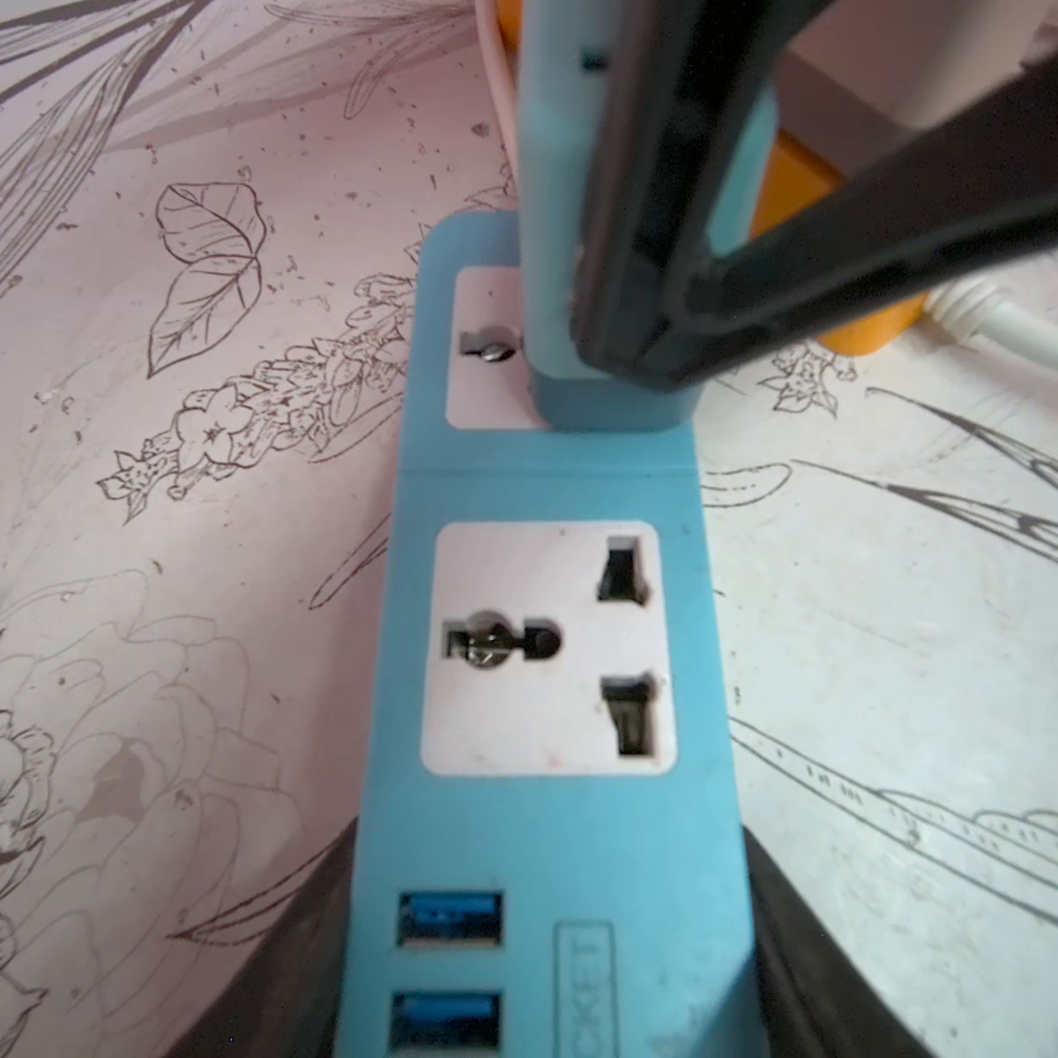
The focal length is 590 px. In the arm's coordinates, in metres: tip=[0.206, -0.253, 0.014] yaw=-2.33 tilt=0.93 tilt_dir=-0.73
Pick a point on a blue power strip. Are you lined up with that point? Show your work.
Blue power strip: pixel (547, 897)
Where the gripper would land if lowered vertically: (554, 853)
Offset right in the image ≈ 0.001 m
Offset up in the image ≈ -0.004 m
Image right, in the arm's axes = (cos(yaw), sin(yaw)) = (cos(-2.33), sin(-2.33)) = (-0.688, -0.725)
Image up, in the arm's axes = (-sin(yaw), cos(yaw)) = (0.725, -0.688)
Move = offset right · image right + offset up · image up = 0.001 · (-0.688, -0.725) + (-0.004) · (0.725, -0.688) = (-0.004, 0.002) m
Goal = tip + move = (0.206, -0.253) + (-0.004, 0.002) = (0.202, -0.251) m
Length of the move = √((-0.004)² + 0.002²) = 0.004 m
Lined up (within 0.02 m)? 0.004 < 0.02, so yes
